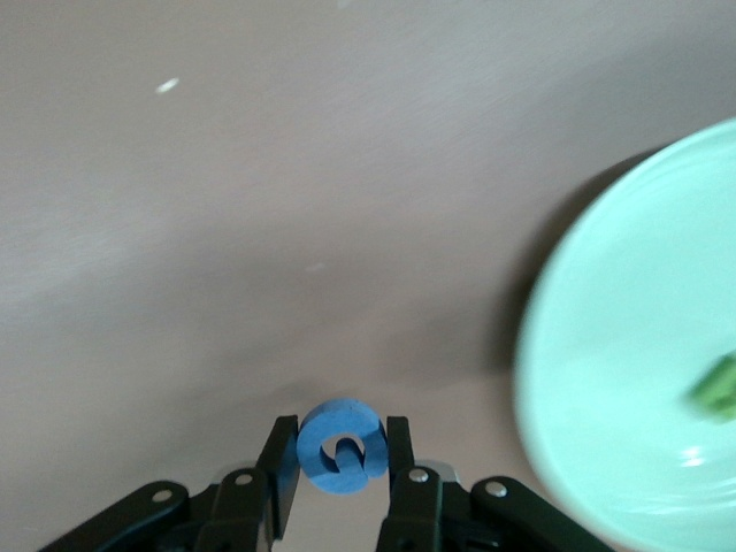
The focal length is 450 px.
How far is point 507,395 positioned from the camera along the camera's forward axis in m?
0.214

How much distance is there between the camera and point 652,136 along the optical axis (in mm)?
192

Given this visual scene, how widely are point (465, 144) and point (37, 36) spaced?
0.182 metres

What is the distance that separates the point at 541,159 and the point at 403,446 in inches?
5.29

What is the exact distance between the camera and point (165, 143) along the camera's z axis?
18.9 centimetres

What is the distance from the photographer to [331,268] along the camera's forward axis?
7.93 inches

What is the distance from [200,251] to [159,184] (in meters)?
0.033

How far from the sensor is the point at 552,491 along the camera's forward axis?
0.740ft

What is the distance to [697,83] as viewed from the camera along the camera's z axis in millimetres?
188

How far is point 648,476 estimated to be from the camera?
0.218 metres

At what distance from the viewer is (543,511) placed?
3.92 inches

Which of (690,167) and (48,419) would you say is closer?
(690,167)

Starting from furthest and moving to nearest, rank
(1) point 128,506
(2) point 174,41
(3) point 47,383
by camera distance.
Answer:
1. (3) point 47,383
2. (2) point 174,41
3. (1) point 128,506

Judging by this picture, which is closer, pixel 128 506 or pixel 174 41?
pixel 128 506

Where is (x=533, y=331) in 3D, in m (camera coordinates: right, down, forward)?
(0.068, 0.023, 0.185)

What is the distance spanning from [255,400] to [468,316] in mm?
109

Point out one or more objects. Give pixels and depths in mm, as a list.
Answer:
- blue letter (340, 446): 148 mm
- pale green plate (621, 380): 210 mm

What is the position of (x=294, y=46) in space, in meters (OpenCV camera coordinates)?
(-0.031, -0.096, 0.183)
